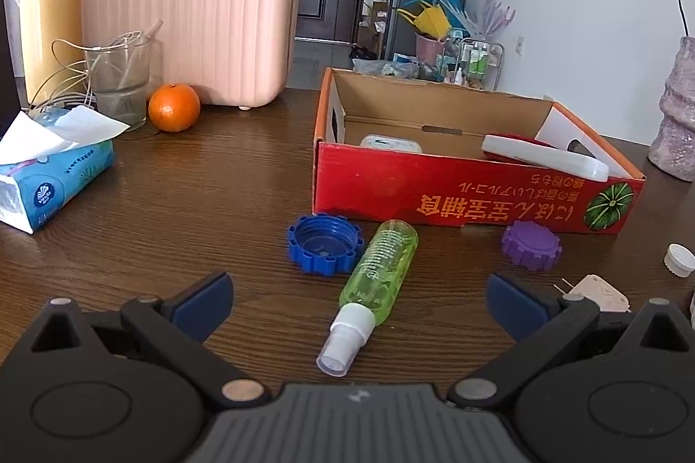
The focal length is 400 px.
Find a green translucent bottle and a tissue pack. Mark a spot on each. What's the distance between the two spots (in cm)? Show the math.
Green translucent bottle: at (367, 299), depth ≈ 22.5 cm
Tissue pack: at (23, 195), depth ≈ 23.1 cm
Gap in the image plane ≈ 27.6 cm
Depth gap = 23.1 - 22.5 = 0.6 cm
Straight-line distance = sqrt(gap in the image plane^2 + depth gap^2) = sqrt(27.6^2 + 0.6^2) = 27.6 cm
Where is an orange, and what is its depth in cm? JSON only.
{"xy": [175, 104], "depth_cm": 41.4}
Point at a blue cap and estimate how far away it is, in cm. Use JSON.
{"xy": [331, 238], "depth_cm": 30.1}
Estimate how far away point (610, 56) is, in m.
1.06
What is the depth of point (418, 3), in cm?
262.8
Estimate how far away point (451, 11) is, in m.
2.25
